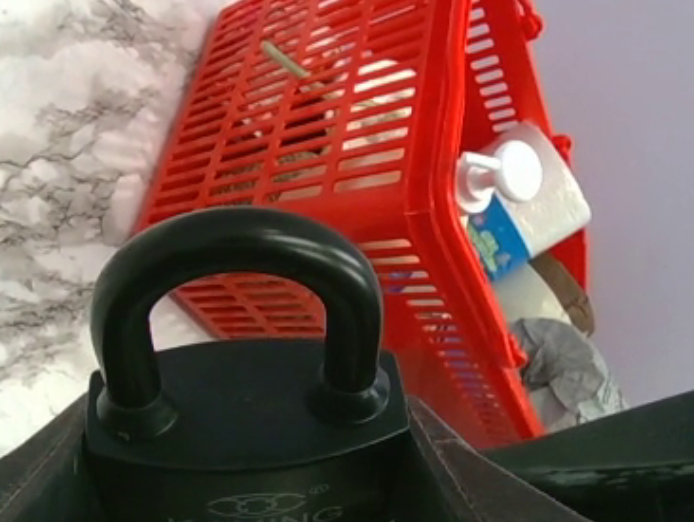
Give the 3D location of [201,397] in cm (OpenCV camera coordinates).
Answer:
(-2.3, 2.2, 11.5)

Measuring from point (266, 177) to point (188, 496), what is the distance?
360mm

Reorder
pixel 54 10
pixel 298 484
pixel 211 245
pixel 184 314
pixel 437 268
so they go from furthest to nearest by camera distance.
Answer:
pixel 184 314, pixel 54 10, pixel 437 268, pixel 298 484, pixel 211 245

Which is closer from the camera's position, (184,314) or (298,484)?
(298,484)

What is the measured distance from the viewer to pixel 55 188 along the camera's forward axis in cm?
45.2

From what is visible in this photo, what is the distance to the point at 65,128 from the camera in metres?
0.47

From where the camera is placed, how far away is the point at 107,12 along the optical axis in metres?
0.52

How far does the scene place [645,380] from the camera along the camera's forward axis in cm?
80.6

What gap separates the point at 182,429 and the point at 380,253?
1.030 ft

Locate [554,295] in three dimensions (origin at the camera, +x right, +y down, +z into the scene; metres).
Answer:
(0.191, 0.032, 0.702)

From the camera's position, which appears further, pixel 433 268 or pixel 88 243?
pixel 88 243

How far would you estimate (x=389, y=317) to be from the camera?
480 millimetres

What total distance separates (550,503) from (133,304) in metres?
0.06

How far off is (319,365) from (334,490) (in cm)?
2.0

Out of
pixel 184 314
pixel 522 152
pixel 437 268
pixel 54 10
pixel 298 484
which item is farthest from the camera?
pixel 184 314

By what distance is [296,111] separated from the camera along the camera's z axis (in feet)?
1.59

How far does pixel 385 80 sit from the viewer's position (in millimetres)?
465

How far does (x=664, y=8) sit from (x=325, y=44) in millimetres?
469

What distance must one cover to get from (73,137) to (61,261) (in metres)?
0.08

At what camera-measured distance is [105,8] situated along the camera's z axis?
51.4 centimetres

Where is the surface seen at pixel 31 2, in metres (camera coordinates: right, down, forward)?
(-0.195, -0.159, 0.453)

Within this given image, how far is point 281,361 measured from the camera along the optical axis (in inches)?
4.72

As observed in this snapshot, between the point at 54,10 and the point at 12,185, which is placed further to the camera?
the point at 54,10
